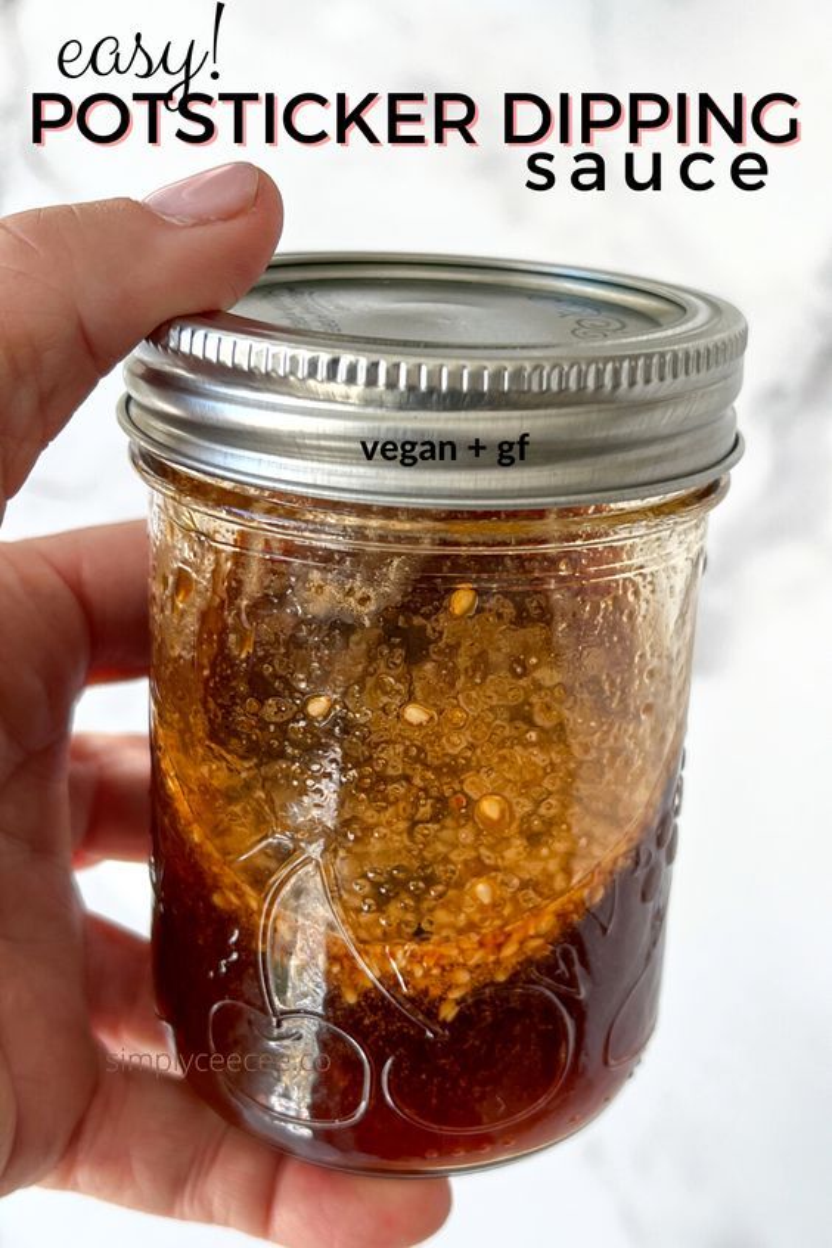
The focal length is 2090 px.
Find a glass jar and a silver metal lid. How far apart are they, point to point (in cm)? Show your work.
Glass jar: at (425, 692), depth ~ 24.2 cm
Silver metal lid: at (447, 385), depth ~ 23.0 cm
Offset across the image ~ 3.4 cm
Depth offset = 24.2 - 23.0 = 1.2 cm
Straight-line distance = sqrt(offset across the image**2 + depth offset**2) = sqrt(3.4**2 + 1.2**2) = 3.6 cm
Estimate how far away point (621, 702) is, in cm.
25.4
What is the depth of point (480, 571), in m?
0.240
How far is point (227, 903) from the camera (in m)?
0.262
